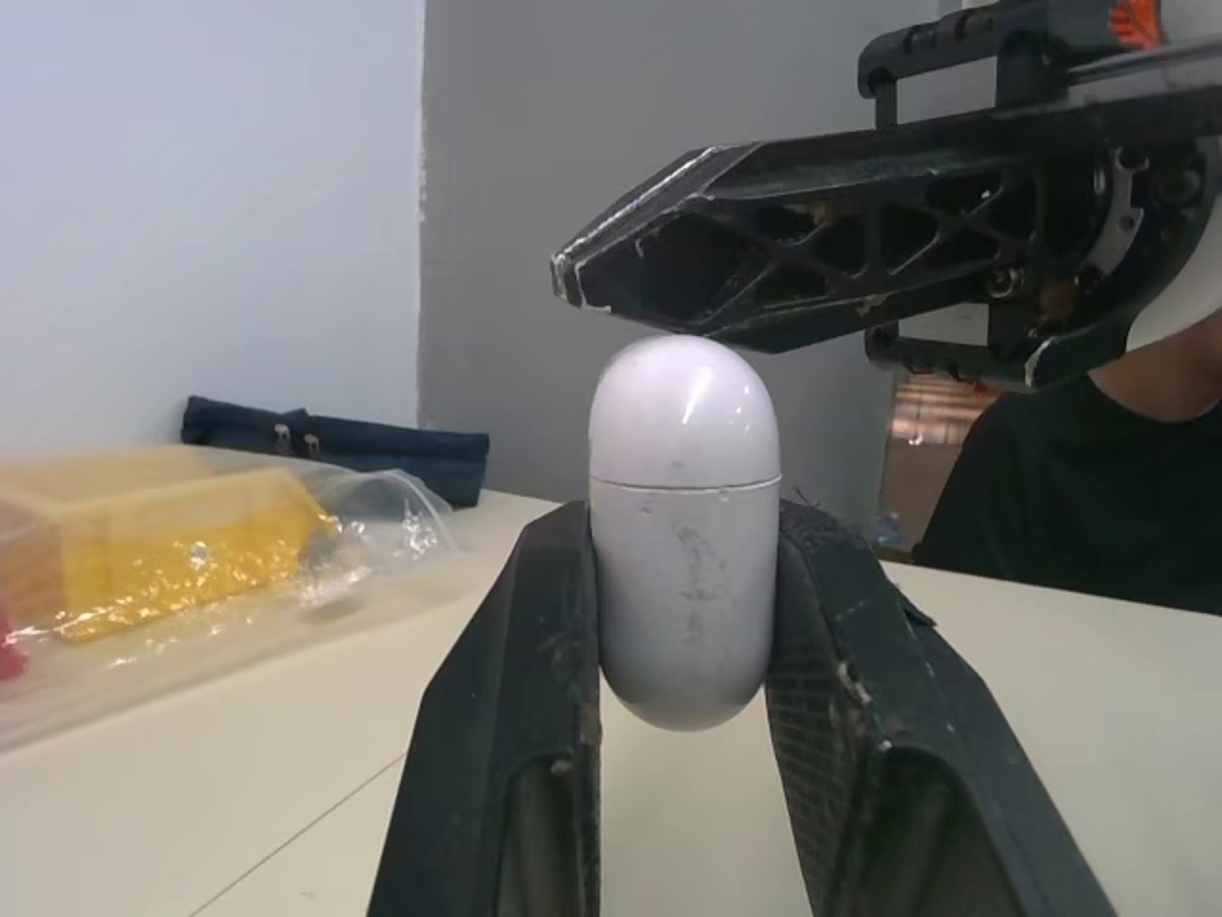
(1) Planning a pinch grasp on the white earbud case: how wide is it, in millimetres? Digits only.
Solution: 19
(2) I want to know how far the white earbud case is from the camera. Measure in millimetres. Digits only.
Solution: 74
